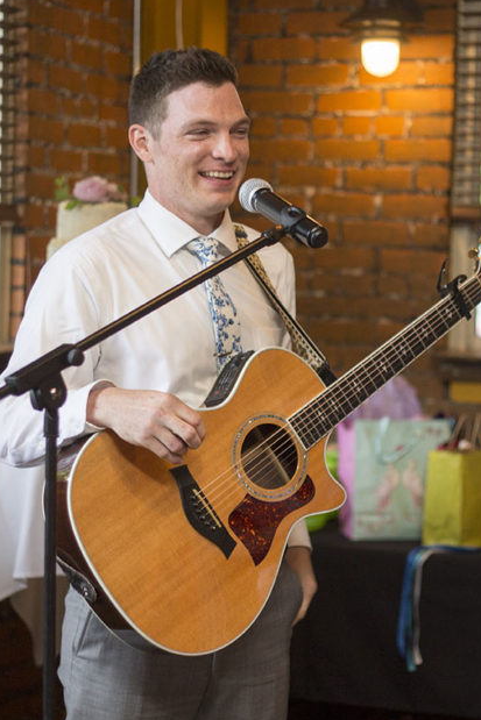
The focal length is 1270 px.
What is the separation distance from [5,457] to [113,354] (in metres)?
0.23

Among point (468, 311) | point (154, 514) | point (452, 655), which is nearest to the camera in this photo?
point (154, 514)

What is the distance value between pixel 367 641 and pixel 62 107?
174cm

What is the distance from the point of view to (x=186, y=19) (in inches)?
156

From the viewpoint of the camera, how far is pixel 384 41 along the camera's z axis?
12.4 ft

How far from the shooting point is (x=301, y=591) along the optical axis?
84.8 inches

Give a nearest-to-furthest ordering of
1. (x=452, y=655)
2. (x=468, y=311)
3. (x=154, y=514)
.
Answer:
(x=154, y=514) < (x=468, y=311) < (x=452, y=655)

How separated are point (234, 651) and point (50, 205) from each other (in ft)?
6.31

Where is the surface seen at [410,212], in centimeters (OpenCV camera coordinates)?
(54, -47, 406)

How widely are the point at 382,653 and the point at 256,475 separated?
4.59 feet

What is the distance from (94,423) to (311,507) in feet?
1.42

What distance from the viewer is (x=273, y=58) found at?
4.18m

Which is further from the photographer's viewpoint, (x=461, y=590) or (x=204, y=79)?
(x=461, y=590)

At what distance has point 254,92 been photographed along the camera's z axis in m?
4.22

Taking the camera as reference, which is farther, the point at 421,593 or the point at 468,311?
the point at 421,593

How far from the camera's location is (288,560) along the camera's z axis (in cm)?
219

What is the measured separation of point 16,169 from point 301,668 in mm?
1570

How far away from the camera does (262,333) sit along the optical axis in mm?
2152

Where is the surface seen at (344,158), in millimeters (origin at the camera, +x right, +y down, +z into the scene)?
(337, -656, 4126)

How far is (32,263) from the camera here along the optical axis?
3580mm

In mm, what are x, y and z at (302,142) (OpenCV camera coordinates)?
(203, -715, 4167)

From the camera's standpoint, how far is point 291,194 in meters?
4.19

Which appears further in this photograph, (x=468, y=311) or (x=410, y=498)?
(x=410, y=498)
